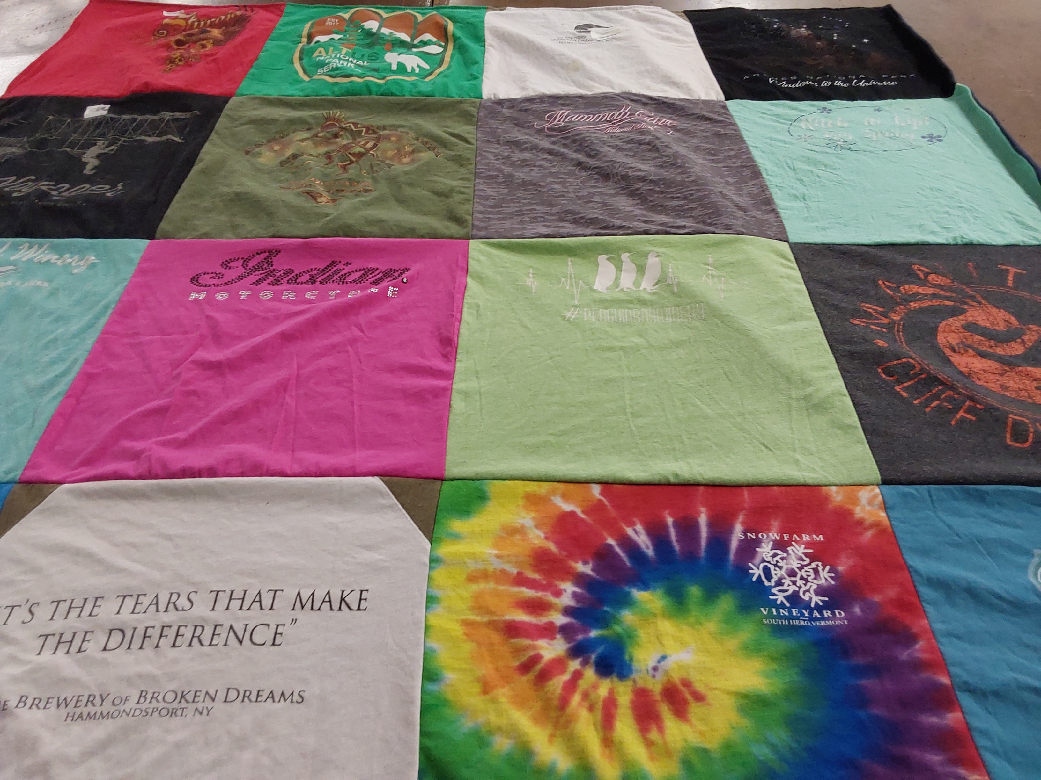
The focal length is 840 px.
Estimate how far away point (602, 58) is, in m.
1.454
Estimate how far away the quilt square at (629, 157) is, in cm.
117.7
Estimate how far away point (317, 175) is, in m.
1.166
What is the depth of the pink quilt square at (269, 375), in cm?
89.2
